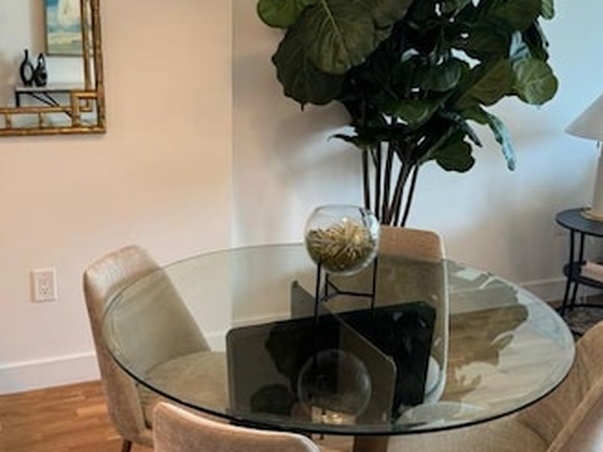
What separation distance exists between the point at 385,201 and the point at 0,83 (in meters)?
1.60

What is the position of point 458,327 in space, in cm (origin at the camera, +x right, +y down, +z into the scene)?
(44, 29, 212)

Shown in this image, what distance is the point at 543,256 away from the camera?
411 centimetres

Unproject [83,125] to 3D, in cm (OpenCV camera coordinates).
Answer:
(-81, -37, 285)

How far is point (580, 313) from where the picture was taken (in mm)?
3977

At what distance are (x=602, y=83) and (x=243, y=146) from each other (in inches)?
77.8

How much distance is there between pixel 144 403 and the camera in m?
2.12

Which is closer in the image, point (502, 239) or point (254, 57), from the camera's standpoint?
point (254, 57)

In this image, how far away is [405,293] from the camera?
2351 millimetres

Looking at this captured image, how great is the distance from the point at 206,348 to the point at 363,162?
4.95 ft

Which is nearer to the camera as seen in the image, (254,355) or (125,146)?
(254,355)

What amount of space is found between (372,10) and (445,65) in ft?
1.28

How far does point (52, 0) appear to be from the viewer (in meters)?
2.69

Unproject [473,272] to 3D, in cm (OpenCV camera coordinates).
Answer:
(58, 16, 254)

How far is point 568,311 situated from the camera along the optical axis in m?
3.96

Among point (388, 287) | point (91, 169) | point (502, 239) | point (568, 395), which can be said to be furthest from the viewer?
point (502, 239)

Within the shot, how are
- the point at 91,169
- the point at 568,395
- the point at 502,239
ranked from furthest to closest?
the point at 502,239 > the point at 91,169 > the point at 568,395

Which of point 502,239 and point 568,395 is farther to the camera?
point 502,239

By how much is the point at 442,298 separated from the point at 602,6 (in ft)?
7.52

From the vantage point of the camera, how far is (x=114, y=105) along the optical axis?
2.88m

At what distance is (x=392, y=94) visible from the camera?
2.99 m

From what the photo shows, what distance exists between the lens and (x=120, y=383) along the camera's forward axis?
2.01 meters

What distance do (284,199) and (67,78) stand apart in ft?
3.58
